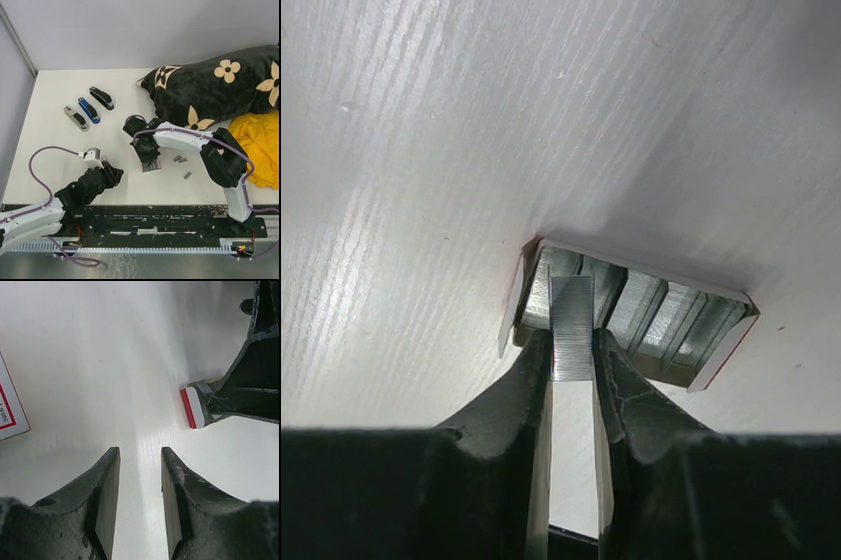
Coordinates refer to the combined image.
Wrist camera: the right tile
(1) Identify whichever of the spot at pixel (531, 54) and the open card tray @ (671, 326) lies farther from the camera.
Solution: The open card tray @ (671, 326).
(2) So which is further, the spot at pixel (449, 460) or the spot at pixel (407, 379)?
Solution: The spot at pixel (407, 379).
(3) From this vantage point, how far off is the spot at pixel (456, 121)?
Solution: 13.0 cm.
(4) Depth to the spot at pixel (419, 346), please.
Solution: 18.6 cm.
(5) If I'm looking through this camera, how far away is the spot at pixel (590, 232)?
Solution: 14.8 cm.
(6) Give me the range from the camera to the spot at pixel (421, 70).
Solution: 12.3 cm.
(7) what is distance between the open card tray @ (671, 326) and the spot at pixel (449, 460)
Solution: 13.3 cm.
